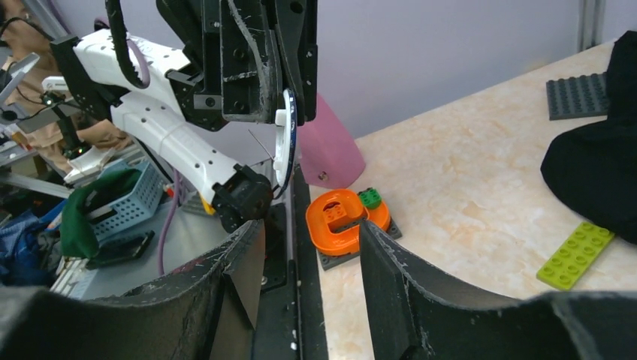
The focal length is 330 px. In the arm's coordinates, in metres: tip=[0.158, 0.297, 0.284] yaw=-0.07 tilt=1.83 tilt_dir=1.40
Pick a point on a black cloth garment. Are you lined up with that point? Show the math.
Black cloth garment: at (589, 164)
Where the gripper would land, going straight down: (310, 226)
Gap right in the image ≈ 0.289 m
Gap up in the image ≈ 0.234 m
Image right, in the arm's axes = (cos(yaw), sin(yaw)) = (cos(-0.07), sin(-0.07)) = (0.998, -0.070)
Image up, in the arm's axes = (-sin(yaw), cos(yaw)) = (0.070, 0.998)
Move = gap right × image right + gap up × image up = 0.289 × (0.998, -0.070) + 0.234 × (0.070, 0.998) = (0.305, 0.213) m
New position = tip + move = (0.158, 0.297) + (0.305, 0.213) = (0.463, 0.510) m
Distance to move = √(0.305² + 0.213²) = 0.372 m
Lined up (within 0.02 m)? 0.372 ≥ 0.02, so no
